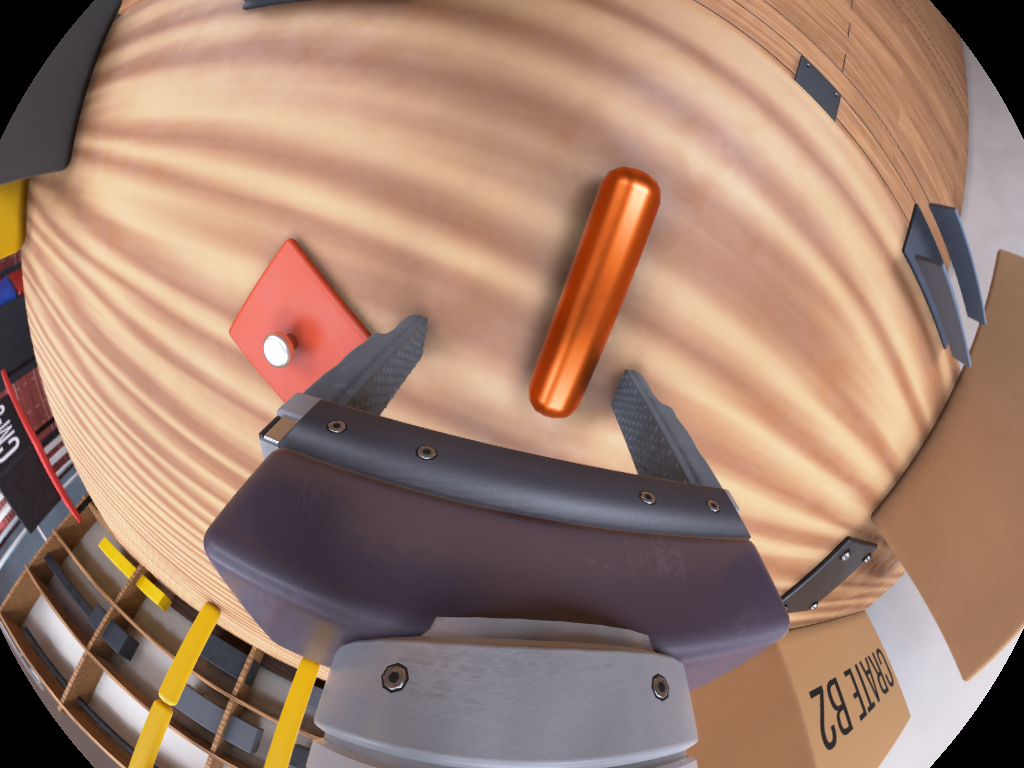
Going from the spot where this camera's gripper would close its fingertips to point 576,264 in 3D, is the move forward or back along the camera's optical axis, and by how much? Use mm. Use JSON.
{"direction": "back", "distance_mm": 43}

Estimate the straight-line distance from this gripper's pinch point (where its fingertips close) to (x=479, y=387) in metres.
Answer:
0.030

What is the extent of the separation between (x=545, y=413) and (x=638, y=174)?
0.394ft

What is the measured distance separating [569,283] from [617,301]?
0.023 meters

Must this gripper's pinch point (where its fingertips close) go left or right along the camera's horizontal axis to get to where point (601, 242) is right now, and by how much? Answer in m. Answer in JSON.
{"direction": "right", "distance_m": 0.031}

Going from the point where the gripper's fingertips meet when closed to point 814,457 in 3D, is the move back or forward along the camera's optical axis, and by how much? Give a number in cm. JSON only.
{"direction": "forward", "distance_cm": 2.5}

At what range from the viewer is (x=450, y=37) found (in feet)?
0.350

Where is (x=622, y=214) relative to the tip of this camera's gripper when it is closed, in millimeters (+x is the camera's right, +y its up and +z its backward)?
(39, 58, 62)

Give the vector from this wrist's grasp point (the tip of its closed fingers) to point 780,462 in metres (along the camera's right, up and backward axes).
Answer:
(0.211, -0.075, -0.027)

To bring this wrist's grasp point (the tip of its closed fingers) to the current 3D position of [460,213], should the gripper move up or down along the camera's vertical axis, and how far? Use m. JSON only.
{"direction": "up", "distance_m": 0.071}

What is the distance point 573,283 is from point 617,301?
0.069 ft

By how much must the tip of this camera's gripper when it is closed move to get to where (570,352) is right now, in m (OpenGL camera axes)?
(0.020, 0.002, 0.033)

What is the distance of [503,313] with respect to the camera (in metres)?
0.174

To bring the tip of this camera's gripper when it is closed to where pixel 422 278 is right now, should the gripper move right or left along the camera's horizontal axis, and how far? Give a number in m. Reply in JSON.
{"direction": "left", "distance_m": 0.053}

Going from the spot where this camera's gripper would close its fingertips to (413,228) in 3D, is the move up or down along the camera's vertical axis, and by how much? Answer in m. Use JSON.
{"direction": "up", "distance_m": 0.066}

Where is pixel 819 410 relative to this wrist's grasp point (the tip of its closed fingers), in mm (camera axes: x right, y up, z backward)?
(233, -32, -4)

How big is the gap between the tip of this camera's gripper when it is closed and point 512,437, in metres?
0.050

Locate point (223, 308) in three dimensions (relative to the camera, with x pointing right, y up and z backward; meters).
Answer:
(-0.202, 0.053, -0.175)

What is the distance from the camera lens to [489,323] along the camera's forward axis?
17.6 centimetres

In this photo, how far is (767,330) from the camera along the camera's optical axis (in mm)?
167
